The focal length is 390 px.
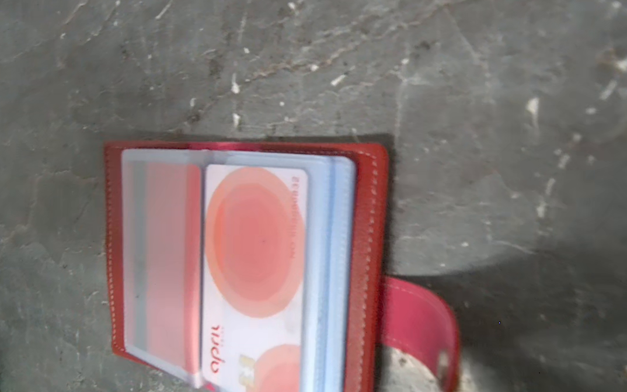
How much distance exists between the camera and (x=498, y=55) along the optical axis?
0.355 feet

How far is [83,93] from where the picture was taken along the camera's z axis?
0.254 m

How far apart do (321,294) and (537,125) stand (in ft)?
0.276

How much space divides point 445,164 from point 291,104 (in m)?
0.067

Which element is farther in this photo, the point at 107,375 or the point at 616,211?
the point at 107,375

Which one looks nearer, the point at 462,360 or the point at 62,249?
the point at 462,360

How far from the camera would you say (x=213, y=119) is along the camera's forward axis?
0.184m

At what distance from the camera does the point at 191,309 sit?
177mm

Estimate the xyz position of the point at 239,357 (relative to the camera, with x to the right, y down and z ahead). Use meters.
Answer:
(-0.028, 0.061, 0.161)

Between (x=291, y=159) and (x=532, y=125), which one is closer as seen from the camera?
(x=532, y=125)

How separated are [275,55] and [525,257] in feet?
0.380

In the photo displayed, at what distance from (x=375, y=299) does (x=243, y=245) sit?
57mm

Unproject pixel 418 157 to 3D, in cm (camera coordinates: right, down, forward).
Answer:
(3.4, -1.1, 12.4)

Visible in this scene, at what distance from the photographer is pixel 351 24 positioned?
0.456 feet

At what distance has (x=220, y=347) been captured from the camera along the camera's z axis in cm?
16.7

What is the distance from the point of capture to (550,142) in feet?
0.328

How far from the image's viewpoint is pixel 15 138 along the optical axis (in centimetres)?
31.5

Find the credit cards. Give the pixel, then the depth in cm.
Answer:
(254,250), 15.4 cm
